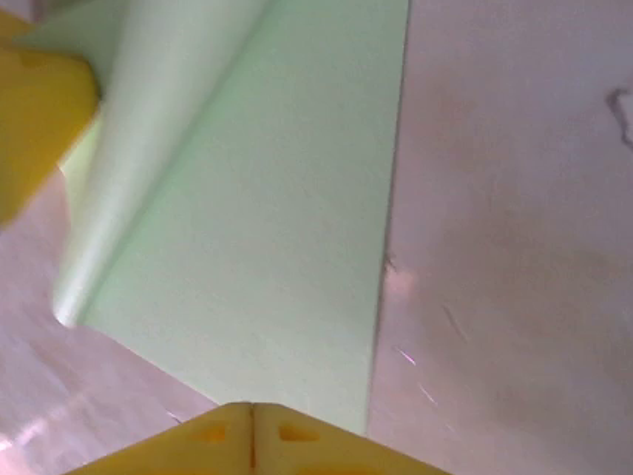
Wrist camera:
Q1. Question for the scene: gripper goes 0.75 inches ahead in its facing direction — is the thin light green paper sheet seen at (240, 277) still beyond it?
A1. yes

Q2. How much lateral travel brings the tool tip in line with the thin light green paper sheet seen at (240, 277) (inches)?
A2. 0.1 inches to the left

